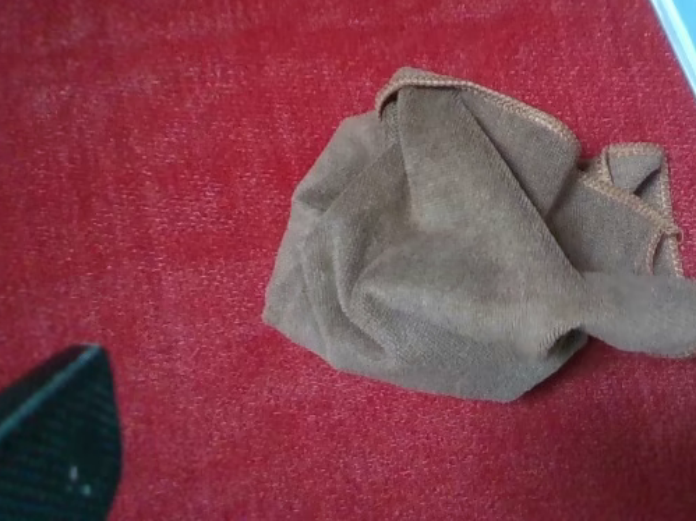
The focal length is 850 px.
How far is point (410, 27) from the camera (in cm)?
38.8
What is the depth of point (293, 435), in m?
0.37
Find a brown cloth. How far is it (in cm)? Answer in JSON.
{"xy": [467, 257], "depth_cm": 29.4}
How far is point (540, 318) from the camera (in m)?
0.27
